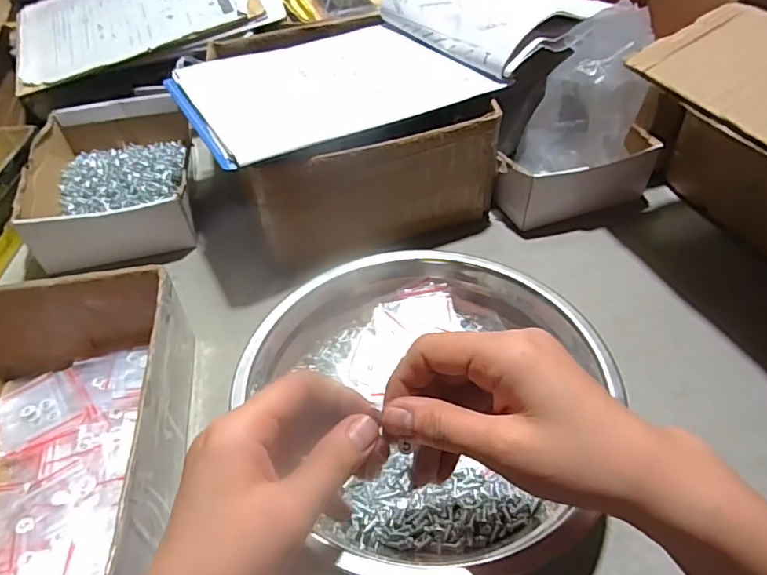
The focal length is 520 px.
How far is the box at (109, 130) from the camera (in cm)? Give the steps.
Edges: (10, 219), (193, 219)
Real size ≈ 21.0 cm
Size in the image = 193 − 10 = 183 px
Depth = focal length × real size / size in the image = 520 × 21.0 / 183 = 59.7 cm
